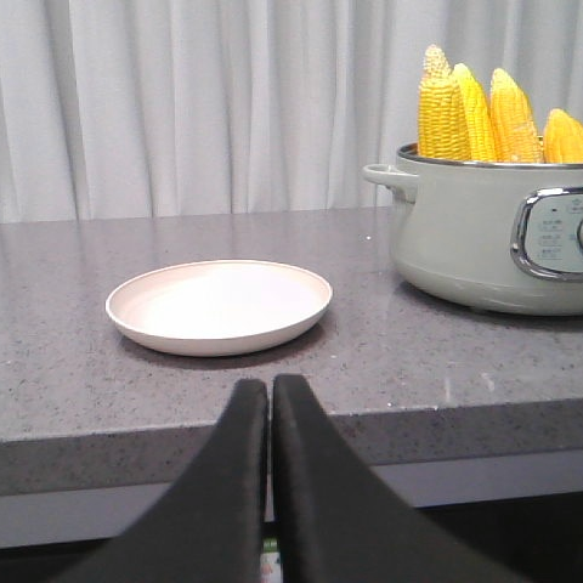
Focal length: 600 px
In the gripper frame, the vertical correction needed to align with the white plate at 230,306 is 16.7 cm down.
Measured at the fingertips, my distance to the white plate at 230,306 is 43.6 cm.
